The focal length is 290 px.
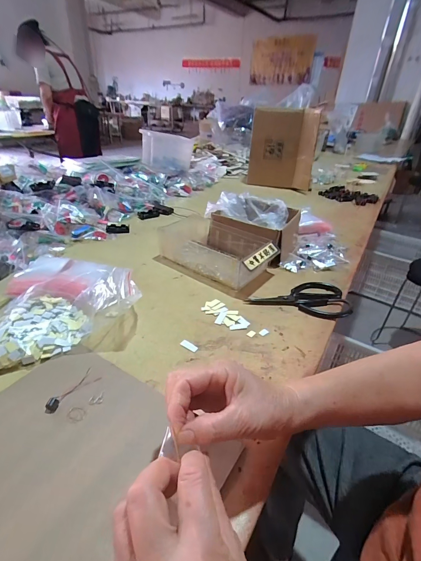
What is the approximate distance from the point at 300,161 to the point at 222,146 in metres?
0.661

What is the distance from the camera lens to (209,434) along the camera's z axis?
22.7cm

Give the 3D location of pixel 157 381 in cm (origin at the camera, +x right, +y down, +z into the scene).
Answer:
(-6.8, 13.1, 37.9)

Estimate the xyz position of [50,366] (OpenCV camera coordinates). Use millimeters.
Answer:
(-217, 116, 396)

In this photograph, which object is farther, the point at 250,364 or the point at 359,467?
the point at 359,467

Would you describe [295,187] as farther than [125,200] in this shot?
Yes

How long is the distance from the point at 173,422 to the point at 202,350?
0.200m

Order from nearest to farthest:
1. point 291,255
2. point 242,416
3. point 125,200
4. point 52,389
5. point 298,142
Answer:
point 242,416 < point 52,389 < point 291,255 < point 125,200 < point 298,142

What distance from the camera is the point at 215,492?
212 mm

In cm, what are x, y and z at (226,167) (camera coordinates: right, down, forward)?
(7.9, -56.0, 144.7)

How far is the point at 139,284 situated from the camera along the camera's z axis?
553mm

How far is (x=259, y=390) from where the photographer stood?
260 millimetres

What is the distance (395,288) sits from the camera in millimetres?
1778

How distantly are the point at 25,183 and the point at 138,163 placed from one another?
388mm

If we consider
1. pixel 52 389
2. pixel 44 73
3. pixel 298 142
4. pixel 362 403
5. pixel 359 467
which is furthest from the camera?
pixel 44 73

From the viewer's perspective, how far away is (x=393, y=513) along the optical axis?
1.213 ft

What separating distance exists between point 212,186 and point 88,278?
2.741 ft

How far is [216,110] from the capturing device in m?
1.950

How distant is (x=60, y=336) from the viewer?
426 millimetres

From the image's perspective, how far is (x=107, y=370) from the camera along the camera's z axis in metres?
0.390

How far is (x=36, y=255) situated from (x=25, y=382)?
343 millimetres

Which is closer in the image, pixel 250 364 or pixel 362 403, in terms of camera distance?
pixel 362 403

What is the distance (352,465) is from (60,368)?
1.566ft
